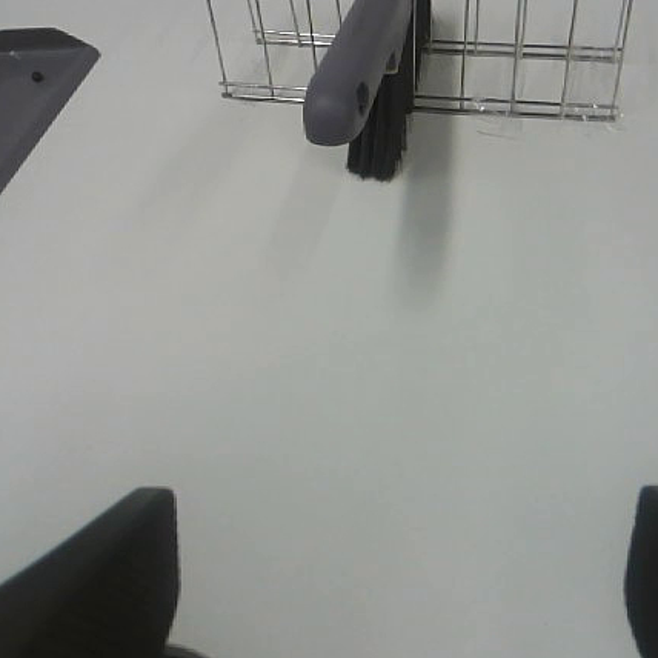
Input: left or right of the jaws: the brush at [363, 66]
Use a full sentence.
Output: In the photo, the brush at [363, 66] is found to the left of the gripper.
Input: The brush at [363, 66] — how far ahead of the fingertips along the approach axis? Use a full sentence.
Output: The fingertips would draw level with the brush at [363, 66] after a forward move of 30.2 centimetres.
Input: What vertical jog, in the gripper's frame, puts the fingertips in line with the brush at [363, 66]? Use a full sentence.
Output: The vertical component of the brush at [363, 66]'s offset from the gripper axis, in the wrist image, is 6.3 centimetres up.
